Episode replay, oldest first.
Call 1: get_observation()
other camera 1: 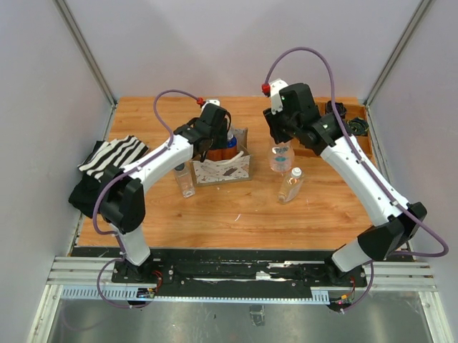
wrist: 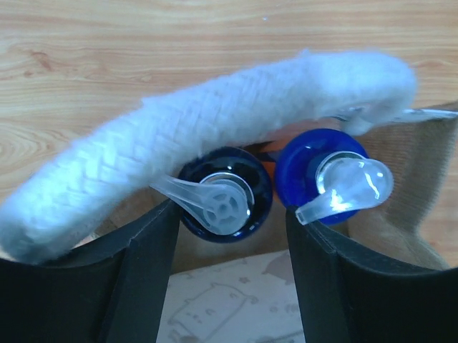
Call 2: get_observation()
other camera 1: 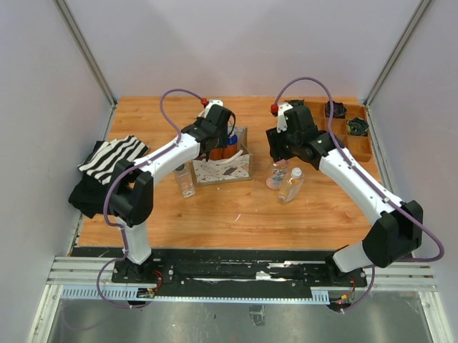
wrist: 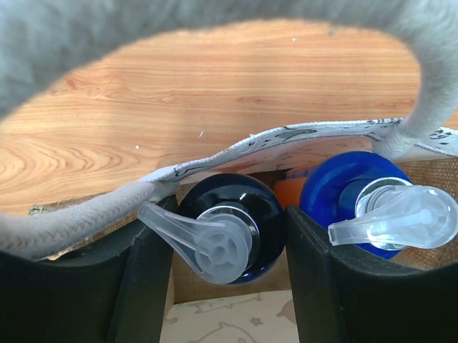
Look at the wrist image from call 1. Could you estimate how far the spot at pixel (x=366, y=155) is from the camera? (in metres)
0.156
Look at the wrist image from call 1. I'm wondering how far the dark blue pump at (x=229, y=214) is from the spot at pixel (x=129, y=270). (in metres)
0.042
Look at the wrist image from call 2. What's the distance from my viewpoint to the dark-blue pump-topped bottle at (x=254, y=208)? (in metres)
0.129
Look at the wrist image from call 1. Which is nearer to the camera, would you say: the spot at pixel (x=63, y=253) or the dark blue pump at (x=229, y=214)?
spot at pixel (x=63, y=253)
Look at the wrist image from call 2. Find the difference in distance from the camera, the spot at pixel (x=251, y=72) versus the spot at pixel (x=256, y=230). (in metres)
0.151
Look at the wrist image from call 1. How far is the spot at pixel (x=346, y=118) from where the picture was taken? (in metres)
0.142
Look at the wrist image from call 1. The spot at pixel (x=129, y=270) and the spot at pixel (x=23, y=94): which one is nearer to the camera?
spot at pixel (x=129, y=270)
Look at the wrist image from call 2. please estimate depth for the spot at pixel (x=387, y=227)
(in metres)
0.093
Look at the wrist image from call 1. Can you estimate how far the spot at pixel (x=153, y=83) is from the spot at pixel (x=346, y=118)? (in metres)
0.205
